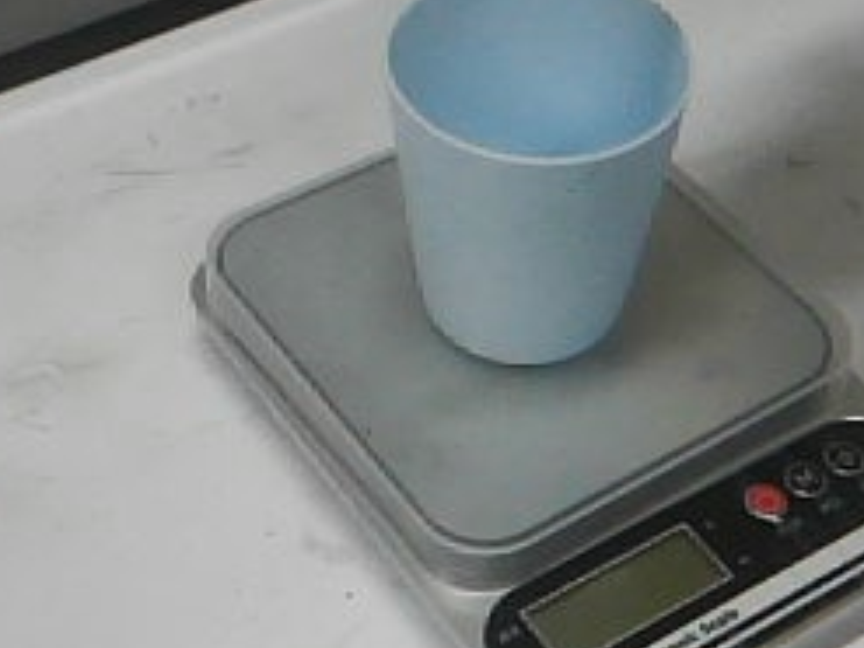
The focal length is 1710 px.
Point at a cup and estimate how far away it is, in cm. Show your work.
Position in the image: (536, 82)
Endpoints: (400, 166), (666, 166)
Apparent size = 666 - 400 = 266 px
Physical size ≈ 6.5 cm
Depth = focal length × physical size / apparent size = 1710 × 6.5 / 266 = 41.8 cm
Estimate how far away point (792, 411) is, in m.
0.473
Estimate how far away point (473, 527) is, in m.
0.434
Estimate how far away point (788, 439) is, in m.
0.475
